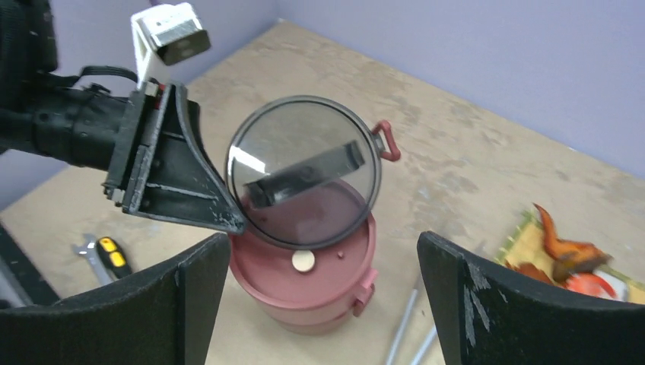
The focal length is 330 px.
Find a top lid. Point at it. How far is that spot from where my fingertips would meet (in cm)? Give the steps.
Where the fingertips would meet: pixel (324, 245), depth ≈ 14.8 cm
Top lid: pixel (303, 159), depth ≈ 29.5 cm
Ahead = object depth − fingertip depth = 29.5 − 14.8 = 14.7 cm
Right of the fingertips ≈ -2.1 cm
Down from the fingertips ≈ -5.1 cm
Straight-line distance = √(ahead² + right² + down²) = √(14.7² + (-2.1)² + (-5.1)²) = 15.7 cm
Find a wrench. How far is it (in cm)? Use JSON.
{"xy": [86, 251], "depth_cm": 49.3}
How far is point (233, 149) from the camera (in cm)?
29.3
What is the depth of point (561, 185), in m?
0.536
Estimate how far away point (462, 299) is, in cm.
10.2
